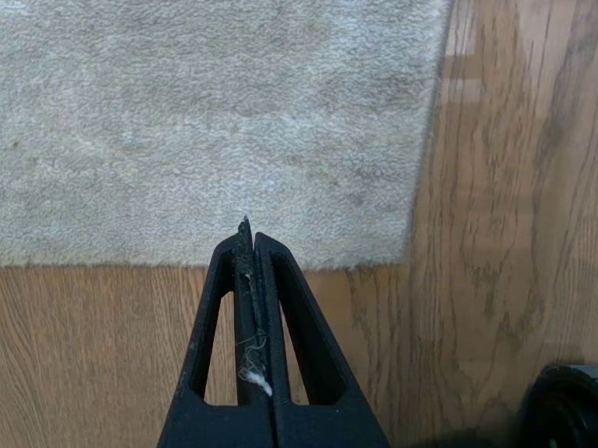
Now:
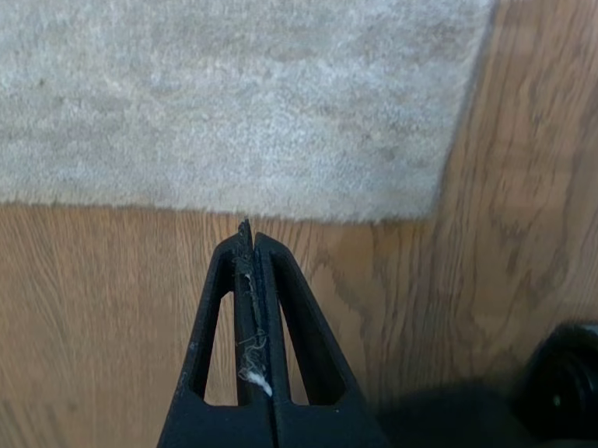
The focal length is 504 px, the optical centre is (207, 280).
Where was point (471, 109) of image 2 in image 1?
[431, 155]
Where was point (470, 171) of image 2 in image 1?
[437, 215]
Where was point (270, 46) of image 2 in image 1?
[235, 103]
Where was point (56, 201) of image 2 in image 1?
[29, 262]
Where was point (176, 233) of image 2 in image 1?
[153, 290]
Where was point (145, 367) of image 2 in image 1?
[124, 436]
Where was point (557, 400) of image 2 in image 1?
[553, 444]
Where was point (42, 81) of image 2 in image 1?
[16, 143]
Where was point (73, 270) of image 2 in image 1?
[47, 334]
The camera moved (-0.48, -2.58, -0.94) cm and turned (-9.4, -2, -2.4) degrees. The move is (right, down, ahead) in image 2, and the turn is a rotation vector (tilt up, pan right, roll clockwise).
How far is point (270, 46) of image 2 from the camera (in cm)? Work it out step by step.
In image 1: (235, 103)
Lens distortion: small
Without the rotation = (235, 103) rotated by (9.4, 2, 2.4) degrees = (265, 5)
Shift in y = 5 − 46 = -41 px
Pixels from centre = 5 − 280 = -275 px
Depth = (focal length × move down − pixels from centre × move ahead) / shift = (504 × (-2.58) − (-275) × (-0.94)) / (-41) = (-1300.32 − 258.5) / (-41) = -1558.82 / (-41) = 38.0 cm
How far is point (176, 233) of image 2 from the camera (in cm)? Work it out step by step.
In image 1: (153, 290)
Lens distortion: small
Without the rotation = (153, 290) rotated by (9.4, 2, 2.4) degrees = (172, 205)
Shift in y = 205 − 233 = -28 px
Pixels from centre = 205 − 280 = -75 px
Depth = (focal length × move down − pixels from centre × move ahead) / shift = (504 × (-2.58) − (-75) × (-0.94)) / (-28) = (-1300.32 − 70.5) / (-28) = -1370.82 / (-28) = 49.0 cm
